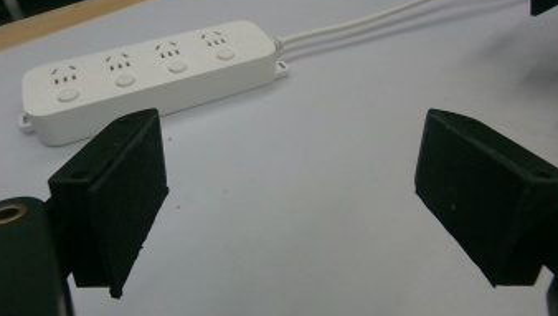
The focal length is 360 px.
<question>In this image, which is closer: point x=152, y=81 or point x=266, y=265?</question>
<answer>point x=266, y=265</answer>
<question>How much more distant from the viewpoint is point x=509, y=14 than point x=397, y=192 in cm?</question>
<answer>18.7</answer>
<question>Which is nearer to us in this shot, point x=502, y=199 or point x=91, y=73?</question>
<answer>point x=502, y=199</answer>
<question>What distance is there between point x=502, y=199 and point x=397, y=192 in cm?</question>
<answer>17.6</answer>
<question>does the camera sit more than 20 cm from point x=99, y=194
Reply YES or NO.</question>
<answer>NO.</answer>
